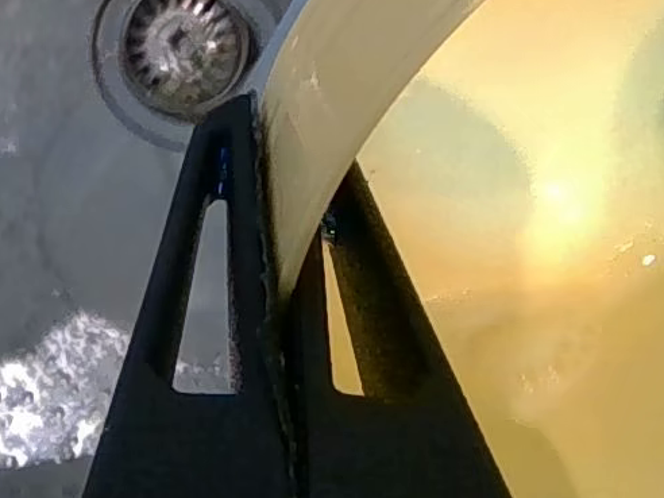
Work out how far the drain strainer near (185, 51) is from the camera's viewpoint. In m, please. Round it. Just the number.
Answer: 0.47
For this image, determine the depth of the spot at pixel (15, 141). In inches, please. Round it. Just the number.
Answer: 17
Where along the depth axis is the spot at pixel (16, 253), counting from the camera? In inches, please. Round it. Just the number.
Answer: 17
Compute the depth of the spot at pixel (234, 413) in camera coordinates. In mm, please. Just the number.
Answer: 84
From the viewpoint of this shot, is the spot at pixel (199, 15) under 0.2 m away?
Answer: No
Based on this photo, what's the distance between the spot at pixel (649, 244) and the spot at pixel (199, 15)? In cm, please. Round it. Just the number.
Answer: 35
